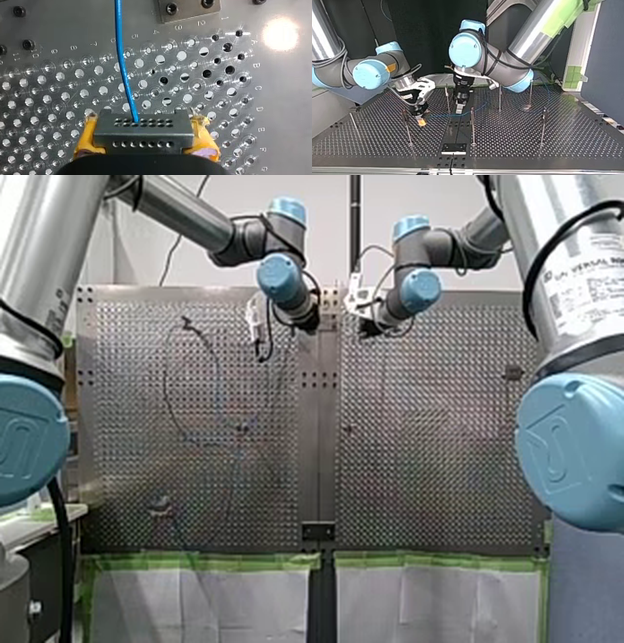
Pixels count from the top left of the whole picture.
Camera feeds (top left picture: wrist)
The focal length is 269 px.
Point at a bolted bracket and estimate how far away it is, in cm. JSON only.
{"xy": [188, 8], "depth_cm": 25.4}
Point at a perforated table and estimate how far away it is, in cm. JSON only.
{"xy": [21, 134], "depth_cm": 31.1}
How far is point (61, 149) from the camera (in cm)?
30.6
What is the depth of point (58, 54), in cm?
28.5
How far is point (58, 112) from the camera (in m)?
0.297
